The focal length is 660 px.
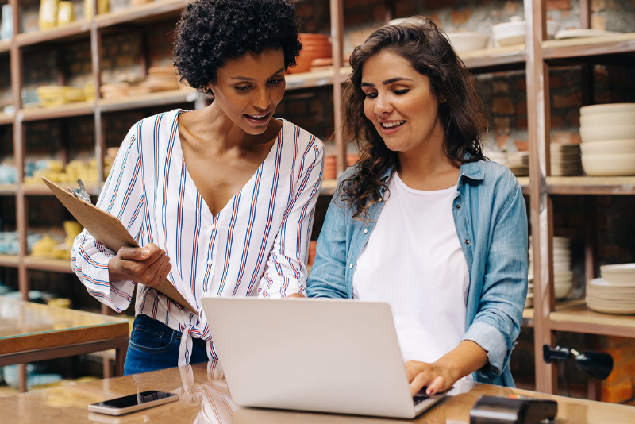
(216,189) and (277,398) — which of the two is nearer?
(277,398)

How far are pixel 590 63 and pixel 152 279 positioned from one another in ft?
6.17

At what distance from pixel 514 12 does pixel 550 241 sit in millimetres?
1057

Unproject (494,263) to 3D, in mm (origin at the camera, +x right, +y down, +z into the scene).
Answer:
(376, 109, 1415)

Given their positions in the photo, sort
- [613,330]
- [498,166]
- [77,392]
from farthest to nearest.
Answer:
[613,330], [498,166], [77,392]

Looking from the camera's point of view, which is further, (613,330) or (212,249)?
(613,330)

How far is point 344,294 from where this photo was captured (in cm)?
158

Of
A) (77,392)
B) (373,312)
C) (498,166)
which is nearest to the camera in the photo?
(373,312)

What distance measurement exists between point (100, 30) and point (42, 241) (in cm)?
138

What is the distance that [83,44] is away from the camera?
4.59 m

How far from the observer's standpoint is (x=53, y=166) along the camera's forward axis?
4121 mm

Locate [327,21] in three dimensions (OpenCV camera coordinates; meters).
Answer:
(0.05, -0.98, 3.42)

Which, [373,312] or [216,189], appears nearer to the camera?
[373,312]

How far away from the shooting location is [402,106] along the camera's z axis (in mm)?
1507

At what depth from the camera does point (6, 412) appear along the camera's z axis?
3.57 feet

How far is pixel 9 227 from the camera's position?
5039 mm

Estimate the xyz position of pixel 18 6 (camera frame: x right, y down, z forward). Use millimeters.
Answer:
(-1951, -1340, 4336)

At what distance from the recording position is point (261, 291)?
1530mm

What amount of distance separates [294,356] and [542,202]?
1.57 metres

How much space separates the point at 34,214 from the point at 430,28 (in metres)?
4.11

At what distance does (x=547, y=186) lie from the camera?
2314 mm

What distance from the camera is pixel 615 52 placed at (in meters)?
2.16

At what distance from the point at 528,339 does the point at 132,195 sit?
1914mm
